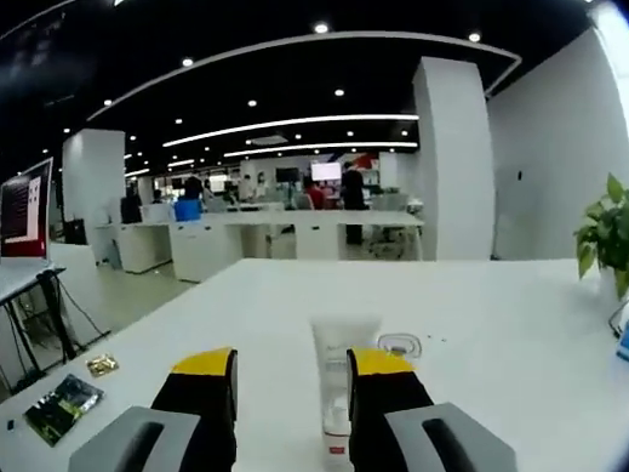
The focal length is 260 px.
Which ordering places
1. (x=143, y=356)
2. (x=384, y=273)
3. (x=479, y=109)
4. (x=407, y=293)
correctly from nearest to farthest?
1. (x=143, y=356)
2. (x=407, y=293)
3. (x=384, y=273)
4. (x=479, y=109)

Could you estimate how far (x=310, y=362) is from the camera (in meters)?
0.43

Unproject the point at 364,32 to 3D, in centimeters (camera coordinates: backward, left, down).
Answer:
(-198.5, -56.9, -208.1)

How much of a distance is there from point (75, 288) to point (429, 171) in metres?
3.59

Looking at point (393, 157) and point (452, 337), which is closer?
point (452, 337)

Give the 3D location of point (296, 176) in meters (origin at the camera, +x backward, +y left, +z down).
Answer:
(-4.986, 0.349, -1.178)

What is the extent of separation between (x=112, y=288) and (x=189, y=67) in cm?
292.6

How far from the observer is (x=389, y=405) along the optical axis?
0.207 feet

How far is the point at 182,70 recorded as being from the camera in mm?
2401

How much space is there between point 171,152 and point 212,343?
5727mm

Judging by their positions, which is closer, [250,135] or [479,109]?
[479,109]

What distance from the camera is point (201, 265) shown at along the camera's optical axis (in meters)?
2.69

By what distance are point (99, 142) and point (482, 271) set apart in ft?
17.14

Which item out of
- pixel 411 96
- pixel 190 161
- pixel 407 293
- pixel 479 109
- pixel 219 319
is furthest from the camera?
pixel 190 161

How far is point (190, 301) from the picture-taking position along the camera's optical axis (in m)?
0.67

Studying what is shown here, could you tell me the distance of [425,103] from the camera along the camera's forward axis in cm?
249.5

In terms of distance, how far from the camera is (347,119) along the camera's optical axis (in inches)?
190.70

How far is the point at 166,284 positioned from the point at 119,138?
3.09m

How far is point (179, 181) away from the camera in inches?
186.72

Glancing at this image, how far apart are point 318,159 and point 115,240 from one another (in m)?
4.15

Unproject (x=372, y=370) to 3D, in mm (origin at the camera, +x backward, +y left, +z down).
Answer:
(-85, -23, 50)

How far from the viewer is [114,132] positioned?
334.3 cm

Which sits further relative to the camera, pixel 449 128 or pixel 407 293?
pixel 449 128
